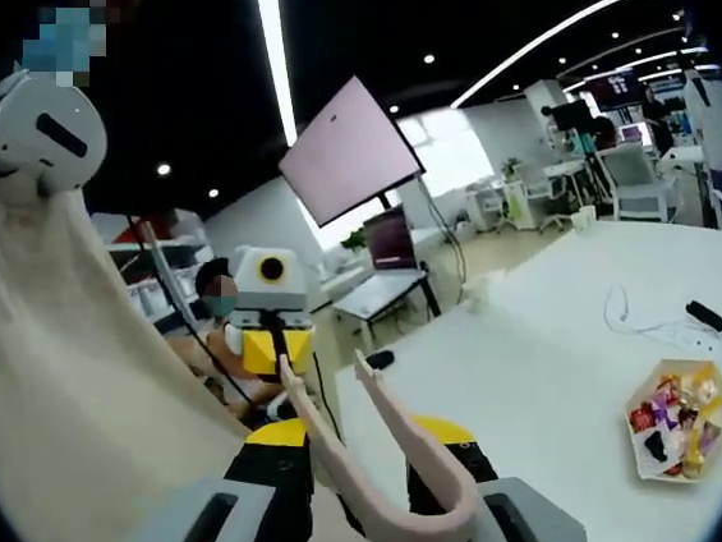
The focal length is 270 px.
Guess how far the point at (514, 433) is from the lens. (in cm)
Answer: around 30.5 cm
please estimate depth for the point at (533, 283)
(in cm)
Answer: around 68.9 cm
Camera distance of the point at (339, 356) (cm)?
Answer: around 271.5 cm
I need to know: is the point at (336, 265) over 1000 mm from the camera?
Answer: yes
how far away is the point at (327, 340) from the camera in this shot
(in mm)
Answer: around 3281 mm
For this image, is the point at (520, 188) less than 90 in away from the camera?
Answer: no
